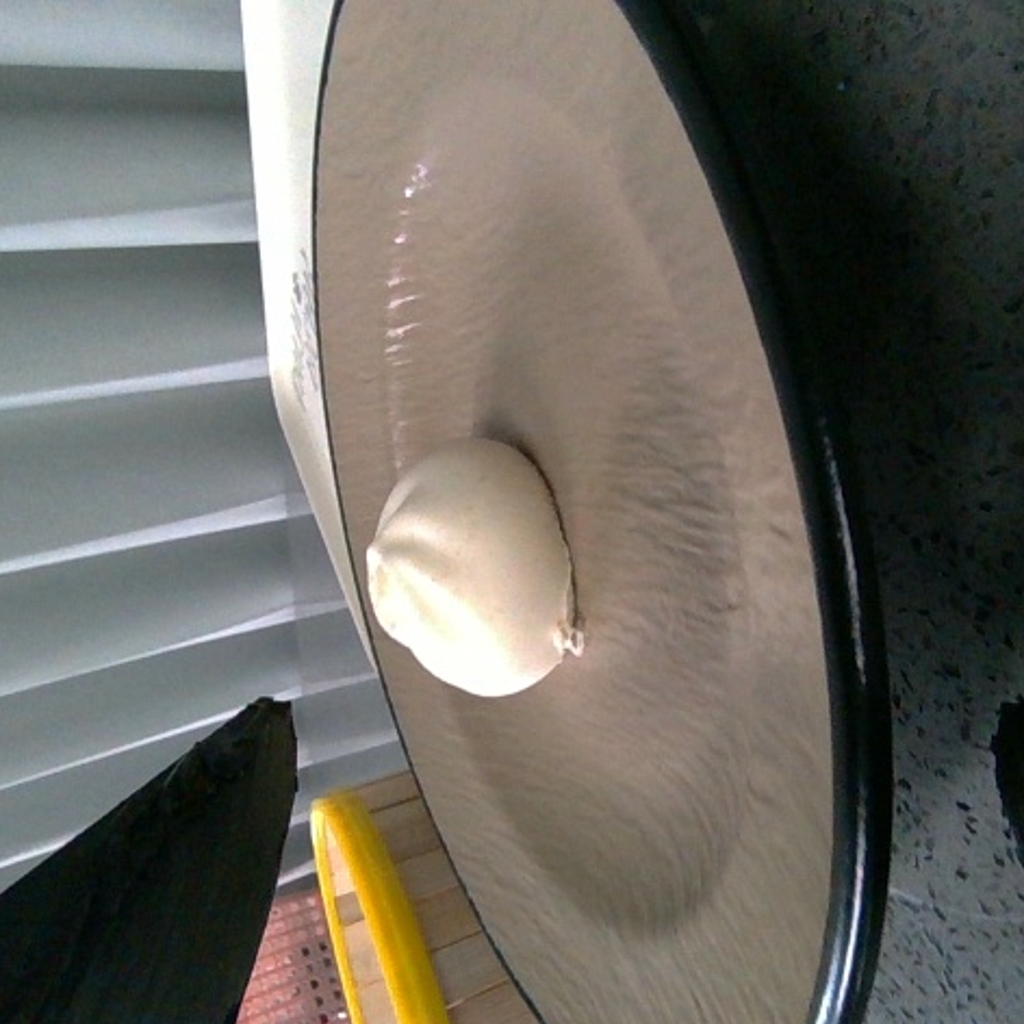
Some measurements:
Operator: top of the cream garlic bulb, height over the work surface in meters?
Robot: It reaches 0.059 m.
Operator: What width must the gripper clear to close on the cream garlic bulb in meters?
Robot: Around 0.046 m, I'd say.
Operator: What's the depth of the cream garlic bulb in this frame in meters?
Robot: The camera is 0.173 m from the cream garlic bulb.
